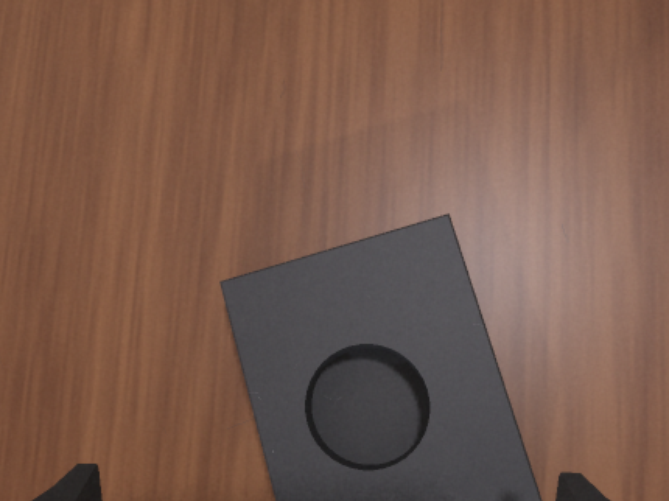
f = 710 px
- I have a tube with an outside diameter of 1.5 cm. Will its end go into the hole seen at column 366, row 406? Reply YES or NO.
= YES.
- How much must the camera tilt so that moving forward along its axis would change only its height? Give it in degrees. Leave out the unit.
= 13
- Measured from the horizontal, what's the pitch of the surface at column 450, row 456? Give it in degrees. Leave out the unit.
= 0
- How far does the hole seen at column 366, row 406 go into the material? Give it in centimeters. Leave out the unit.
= 1.2
